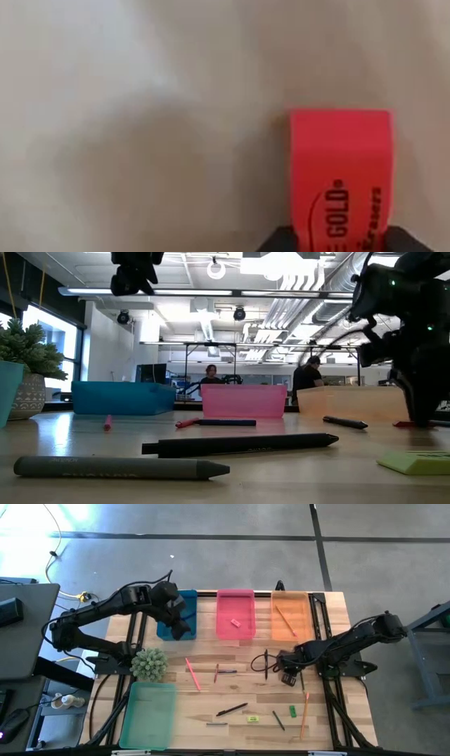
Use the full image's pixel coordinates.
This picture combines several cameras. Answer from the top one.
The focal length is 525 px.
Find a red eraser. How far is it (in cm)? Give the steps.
Pixel: (342, 192)
Opposite edges: (294, 230), (386, 230)
Span in pixels = 386 - 294 = 92 px
Actual span: about 1.7 cm
Depth = focal length * actual span / span in pixels = 525 * 1.7 / 92 = 9.7 cm
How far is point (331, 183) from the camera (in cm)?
9.6
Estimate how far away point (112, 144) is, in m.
0.113
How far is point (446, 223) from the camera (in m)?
0.113
